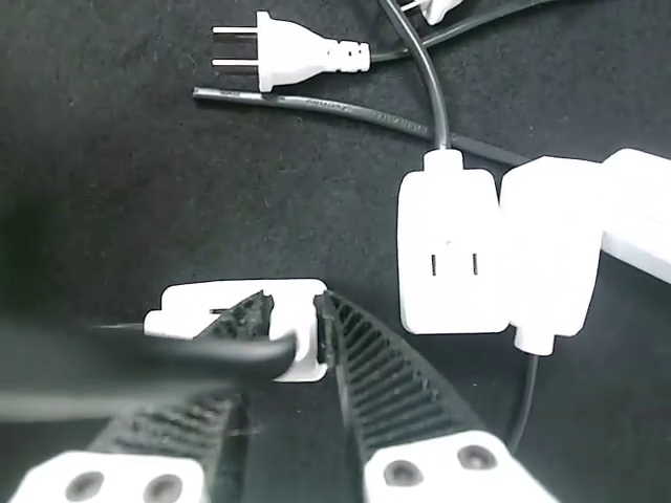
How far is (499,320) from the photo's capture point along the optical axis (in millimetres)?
136

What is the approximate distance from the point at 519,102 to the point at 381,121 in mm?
49

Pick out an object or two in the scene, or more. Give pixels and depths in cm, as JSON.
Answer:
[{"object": "white plug", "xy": [211, 297], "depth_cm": 13.6}, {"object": "socket", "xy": [450, 253], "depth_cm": 13.7}]

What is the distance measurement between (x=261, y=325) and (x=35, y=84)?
126mm

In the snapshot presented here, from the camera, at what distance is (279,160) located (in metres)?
0.16

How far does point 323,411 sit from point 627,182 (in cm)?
11.5

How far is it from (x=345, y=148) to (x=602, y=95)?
0.09 meters

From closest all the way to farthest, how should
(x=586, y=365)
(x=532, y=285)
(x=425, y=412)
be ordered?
(x=425, y=412), (x=532, y=285), (x=586, y=365)

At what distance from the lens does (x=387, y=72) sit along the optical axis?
6.56 inches

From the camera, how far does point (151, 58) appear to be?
0.17 meters

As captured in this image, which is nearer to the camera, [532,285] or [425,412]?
[425,412]

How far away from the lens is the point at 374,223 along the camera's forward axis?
0.525ft

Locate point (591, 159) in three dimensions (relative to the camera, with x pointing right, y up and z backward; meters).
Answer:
(0.089, 0.029, -0.162)

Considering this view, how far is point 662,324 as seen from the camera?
0.15m

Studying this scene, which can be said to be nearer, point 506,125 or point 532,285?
point 532,285

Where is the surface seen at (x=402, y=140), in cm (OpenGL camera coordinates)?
(2.5, 3.5, -16.4)

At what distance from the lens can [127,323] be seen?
0.16 metres

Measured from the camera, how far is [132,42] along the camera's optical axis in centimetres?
16.9
